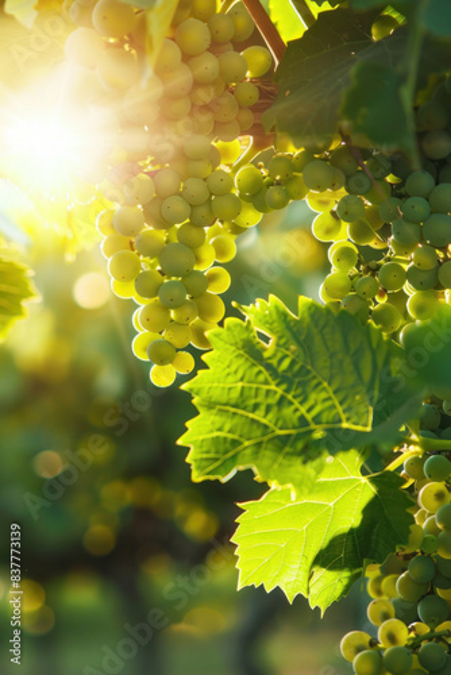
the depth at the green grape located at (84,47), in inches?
18.9 inches
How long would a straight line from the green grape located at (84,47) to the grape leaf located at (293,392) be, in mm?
171 millimetres
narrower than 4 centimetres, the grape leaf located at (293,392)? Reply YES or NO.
NO
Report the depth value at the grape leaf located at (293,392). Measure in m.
0.499 metres
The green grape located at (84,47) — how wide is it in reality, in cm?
1.7 centimetres
